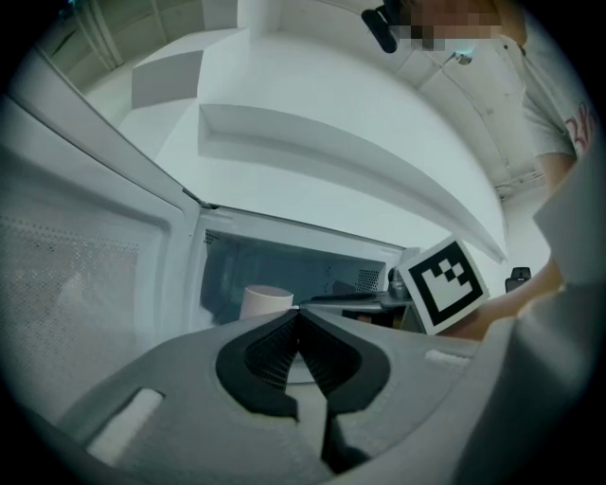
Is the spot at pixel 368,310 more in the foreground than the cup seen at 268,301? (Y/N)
Y

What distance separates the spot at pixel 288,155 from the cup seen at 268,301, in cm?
60.5 centimeters

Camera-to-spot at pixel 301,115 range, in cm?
43.8 centimeters

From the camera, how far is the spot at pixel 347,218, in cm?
60.9 centimeters

